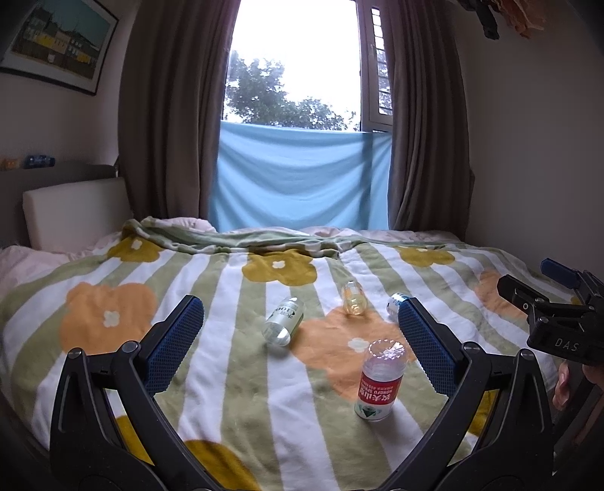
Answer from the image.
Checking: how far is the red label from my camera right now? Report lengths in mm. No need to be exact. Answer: 238
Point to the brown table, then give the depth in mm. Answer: brown table not visible
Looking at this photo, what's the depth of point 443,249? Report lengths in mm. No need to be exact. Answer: 904
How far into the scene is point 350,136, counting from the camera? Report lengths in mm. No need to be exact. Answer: 1260
